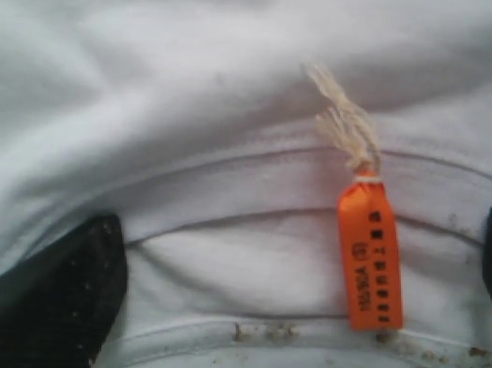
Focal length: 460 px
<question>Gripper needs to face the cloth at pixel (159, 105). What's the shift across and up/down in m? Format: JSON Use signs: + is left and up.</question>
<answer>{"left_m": 0.036, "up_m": 0.035}</answer>
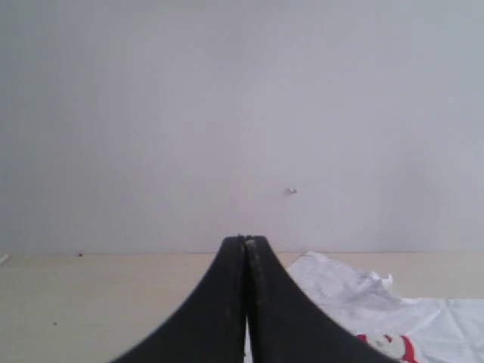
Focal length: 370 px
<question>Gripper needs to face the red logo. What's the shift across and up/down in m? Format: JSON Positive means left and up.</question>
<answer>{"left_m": -0.191, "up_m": -0.299}</answer>
